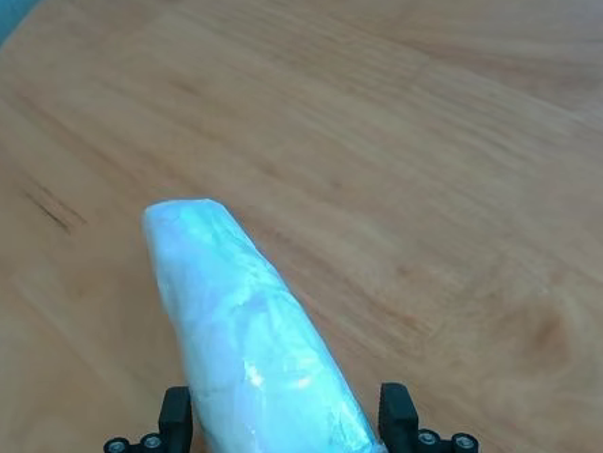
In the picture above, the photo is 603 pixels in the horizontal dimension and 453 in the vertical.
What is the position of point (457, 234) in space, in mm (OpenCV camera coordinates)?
(64, 4, 227)

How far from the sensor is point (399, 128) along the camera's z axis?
26.5 centimetres

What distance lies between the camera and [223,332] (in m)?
0.165

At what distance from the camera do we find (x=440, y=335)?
0.663 feet

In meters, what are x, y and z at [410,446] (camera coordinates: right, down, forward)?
(0.028, 0.057, 0.138)

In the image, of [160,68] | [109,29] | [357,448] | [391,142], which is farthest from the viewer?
[109,29]

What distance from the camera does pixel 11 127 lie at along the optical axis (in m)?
0.294

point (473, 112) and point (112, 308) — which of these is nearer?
point (112, 308)

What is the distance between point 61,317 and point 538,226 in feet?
0.663

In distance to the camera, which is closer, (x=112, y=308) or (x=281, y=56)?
(x=112, y=308)

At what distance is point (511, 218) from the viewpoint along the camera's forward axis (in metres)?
0.230

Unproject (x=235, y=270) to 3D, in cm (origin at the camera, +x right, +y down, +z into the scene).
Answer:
(-2.3, 1.5, 18.2)

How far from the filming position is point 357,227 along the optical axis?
23.3 centimetres

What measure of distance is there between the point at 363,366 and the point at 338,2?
22.9 cm

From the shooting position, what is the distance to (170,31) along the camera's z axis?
1.087 ft

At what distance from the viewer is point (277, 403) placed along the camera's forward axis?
0.501 feet

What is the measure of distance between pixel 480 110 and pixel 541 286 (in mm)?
96

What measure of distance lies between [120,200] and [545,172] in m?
0.194

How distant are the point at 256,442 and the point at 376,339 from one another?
0.072m

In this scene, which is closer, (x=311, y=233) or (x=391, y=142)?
(x=311, y=233)

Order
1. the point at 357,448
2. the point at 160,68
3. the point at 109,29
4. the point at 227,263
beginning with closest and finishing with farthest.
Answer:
the point at 357,448, the point at 227,263, the point at 160,68, the point at 109,29

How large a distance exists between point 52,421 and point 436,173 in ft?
0.628

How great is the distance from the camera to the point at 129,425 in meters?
0.188
